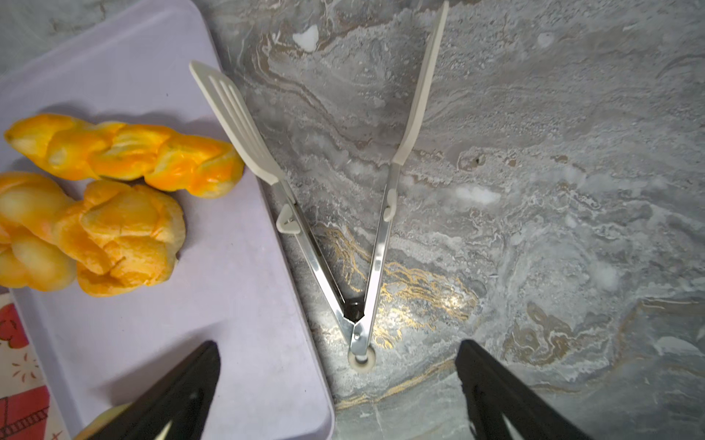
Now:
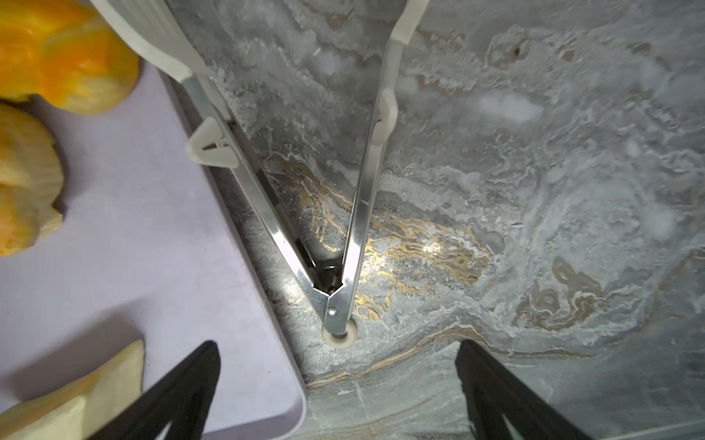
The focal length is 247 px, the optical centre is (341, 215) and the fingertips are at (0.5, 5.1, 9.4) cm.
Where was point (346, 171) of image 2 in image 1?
[366, 234]
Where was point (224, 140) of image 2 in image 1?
[293, 217]
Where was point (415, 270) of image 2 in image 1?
[419, 308]
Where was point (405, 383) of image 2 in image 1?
[416, 409]
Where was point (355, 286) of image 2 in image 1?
[374, 319]
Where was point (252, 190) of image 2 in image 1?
[306, 247]
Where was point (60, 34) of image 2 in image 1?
[211, 161]
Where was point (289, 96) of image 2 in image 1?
[330, 187]
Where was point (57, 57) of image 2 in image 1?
[207, 172]
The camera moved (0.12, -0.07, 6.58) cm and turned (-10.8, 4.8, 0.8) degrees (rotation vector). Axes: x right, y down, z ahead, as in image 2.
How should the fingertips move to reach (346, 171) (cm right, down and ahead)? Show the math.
Same point in image 1: (366, 234)
Lens distortion: small, but non-square pixels can throw off triangulation
Depth by eye ≈ 14.0 cm
Right of the camera ≈ 0.2 cm
Down from the camera ≈ -2.3 cm
From the fingertips = (right, down, depth) − fingertips = (0.2, -2.3, 14.0) − (0.5, 5.1, 9.4) = (-0.3, -7.4, 4.6) cm
Would the fingertips close on that exact spot? no
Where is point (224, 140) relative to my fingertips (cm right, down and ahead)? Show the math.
Same point in image 1: (293, 217)
Lens distortion: small
Without the rotation = (293, 217) rotated by (10.8, -4.8, -0.8) degrees = (270, 170)
Shift in x = 270 − 224 = 46 px
Pixels from centre = 270 − 341 = -71 px
Depth = (focal length × move right − pixels from centre × move ahead) ÷ shift = (247 × 0.12 − (-71) × 6.58) ÷ 46 = (29.64 − (-467.18)) ÷ 46 = 496.82 ÷ 46 = 10.8 cm
Right of the camera ≈ -5.1 cm
Down from the camera ≈ -3.1 cm
From the fingertips = (right, down, depth) − fingertips = (-5.1, -3.1, 10.8) − (0.5, 5.1, 9.4) = (-5.6, -8.2, 1.4) cm
Would the fingertips close on that exact spot? no
